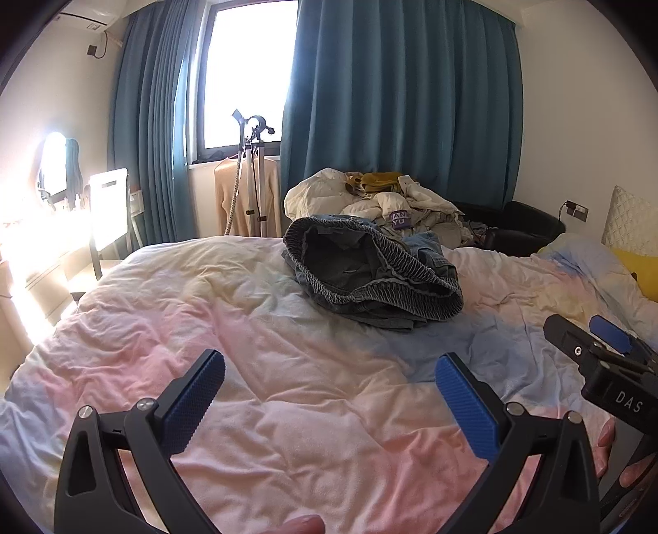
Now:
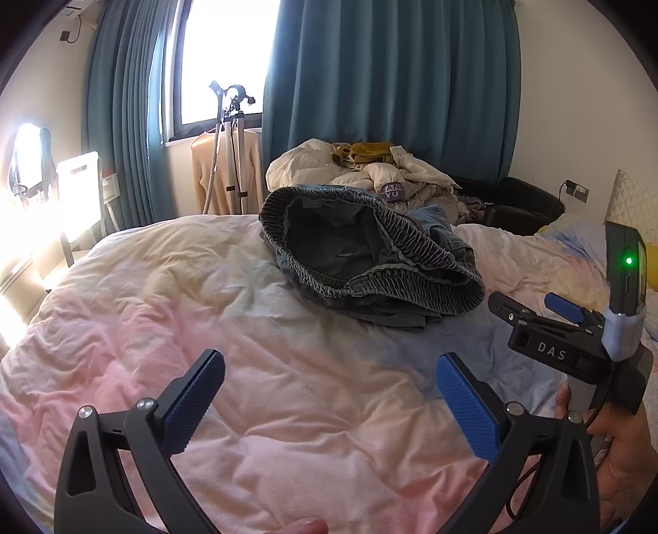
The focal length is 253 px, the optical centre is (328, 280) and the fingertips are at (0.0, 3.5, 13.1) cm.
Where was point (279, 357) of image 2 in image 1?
[295, 346]
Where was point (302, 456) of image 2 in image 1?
[308, 412]
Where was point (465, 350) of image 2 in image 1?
[446, 348]
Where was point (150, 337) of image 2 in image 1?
[193, 327]
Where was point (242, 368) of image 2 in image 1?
[266, 352]
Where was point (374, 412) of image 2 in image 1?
[367, 387]
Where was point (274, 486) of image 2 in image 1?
[286, 431]
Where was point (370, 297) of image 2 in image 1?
[368, 303]
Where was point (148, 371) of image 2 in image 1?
[191, 350]
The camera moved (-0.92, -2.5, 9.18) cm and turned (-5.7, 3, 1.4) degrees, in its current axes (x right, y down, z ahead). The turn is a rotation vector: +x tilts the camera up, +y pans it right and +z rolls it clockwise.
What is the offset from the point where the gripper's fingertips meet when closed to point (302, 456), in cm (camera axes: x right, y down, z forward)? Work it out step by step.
In image 1: (308, 412)
Lens distortion: too large to triangulate
Depth ~ 17.2 cm
Right of the camera ~ -2.2 cm
Down from the camera ~ 14.7 cm
From the fingertips = (right, down, depth) - fingertips = (-2.2, 14.7, 17.2) - (0.0, 3.5, 13.1) = (-2.2, 11.2, 4.1) cm
Is that point where the fingertips would close? no
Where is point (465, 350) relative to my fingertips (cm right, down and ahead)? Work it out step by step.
In image 1: (446, 348)
Lens distortion: too large to triangulate
Depth ~ 28.3 cm
Right of the camera ~ 17.8 cm
Down from the camera ~ 9.1 cm
From the fingertips = (right, down, depth) - fingertips = (17.8, 9.1, 28.3) - (0.0, 3.5, 13.1) = (17.8, 5.6, 15.2) cm
Is that point where the fingertips would close? no
